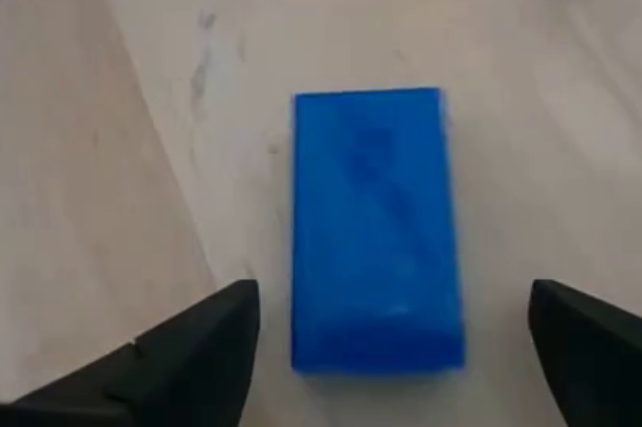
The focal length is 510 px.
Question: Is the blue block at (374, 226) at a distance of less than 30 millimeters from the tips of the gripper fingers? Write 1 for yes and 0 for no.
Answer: 1

